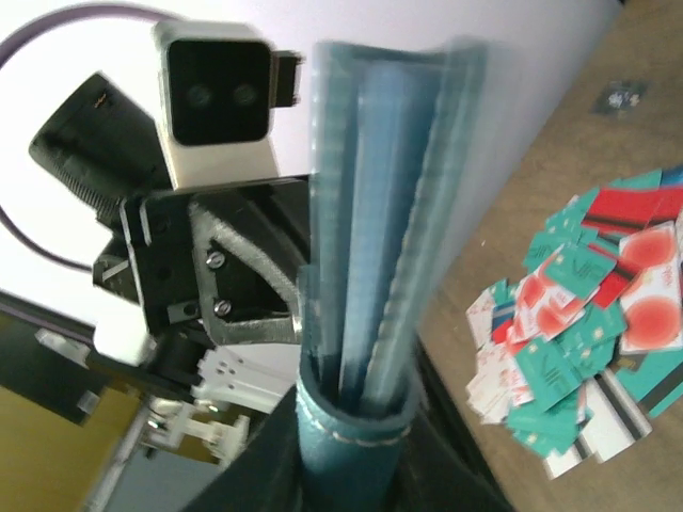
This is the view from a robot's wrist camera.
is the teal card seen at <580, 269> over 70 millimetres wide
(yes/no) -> no
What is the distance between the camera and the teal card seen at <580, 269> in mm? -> 489 millimetres from the camera.
